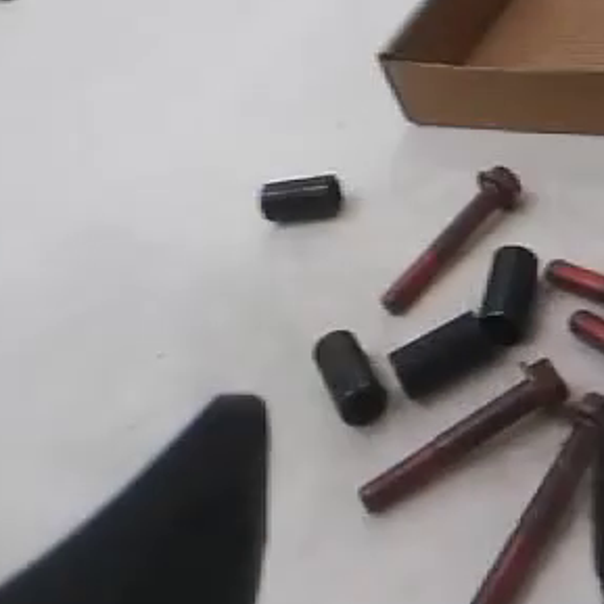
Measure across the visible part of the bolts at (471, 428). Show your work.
Physical size: about 7.4 cm
Endpoints: (360, 496), (558, 376)
Size in the image = sqrt((558 - 360)^2 + (496 - 376)^2) = 232 px
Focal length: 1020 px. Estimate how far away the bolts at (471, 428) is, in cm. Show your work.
Depth = focal length * physical size / size in the image = 1020 * 7.4 / 232 = 32.5 cm
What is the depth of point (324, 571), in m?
0.317
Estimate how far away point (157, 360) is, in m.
0.418
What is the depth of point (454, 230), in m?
0.405
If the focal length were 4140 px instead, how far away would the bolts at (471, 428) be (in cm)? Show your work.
Depth = focal length * physical size / size in the image = 4140 * 7.4 / 232 = 132.1 cm
